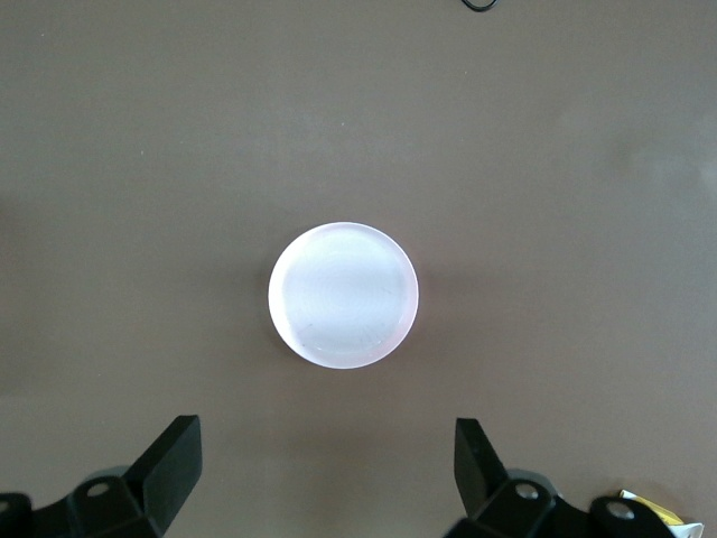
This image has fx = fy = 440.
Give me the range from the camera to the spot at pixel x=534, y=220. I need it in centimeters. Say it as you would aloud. Fifty-five centimetres
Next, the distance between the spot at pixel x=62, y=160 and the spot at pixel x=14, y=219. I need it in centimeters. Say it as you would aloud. Nine centimetres
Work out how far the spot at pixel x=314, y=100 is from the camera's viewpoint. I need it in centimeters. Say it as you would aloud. Fifty-two centimetres
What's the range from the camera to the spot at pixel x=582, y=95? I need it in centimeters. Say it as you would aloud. Fifty-three centimetres
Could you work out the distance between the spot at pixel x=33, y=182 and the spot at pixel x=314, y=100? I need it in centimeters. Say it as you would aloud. Thirty-five centimetres
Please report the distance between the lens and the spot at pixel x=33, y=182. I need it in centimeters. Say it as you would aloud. Fifty-two centimetres
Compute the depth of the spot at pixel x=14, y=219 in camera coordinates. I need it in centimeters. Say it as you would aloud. Fifty-two centimetres
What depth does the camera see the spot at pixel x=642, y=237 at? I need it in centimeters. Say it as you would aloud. Fifty-six centimetres
